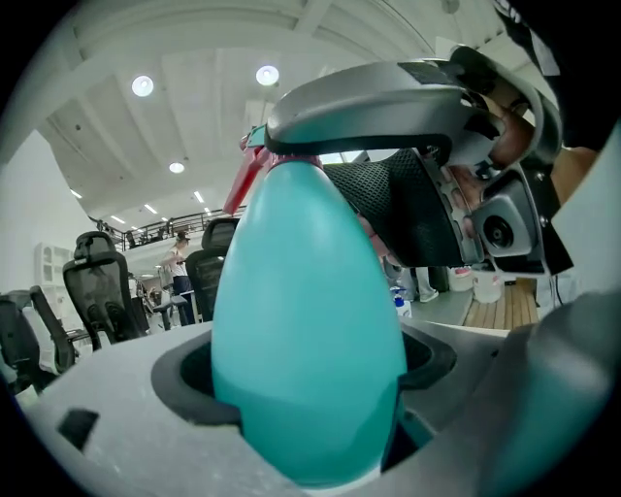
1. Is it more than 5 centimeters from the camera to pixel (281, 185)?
Yes.
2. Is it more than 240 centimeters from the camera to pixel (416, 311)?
No.
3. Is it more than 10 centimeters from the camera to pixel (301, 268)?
No.
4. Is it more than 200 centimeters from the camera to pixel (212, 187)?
Yes.
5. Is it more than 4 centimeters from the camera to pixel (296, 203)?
Yes.
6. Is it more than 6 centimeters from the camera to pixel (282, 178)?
Yes.
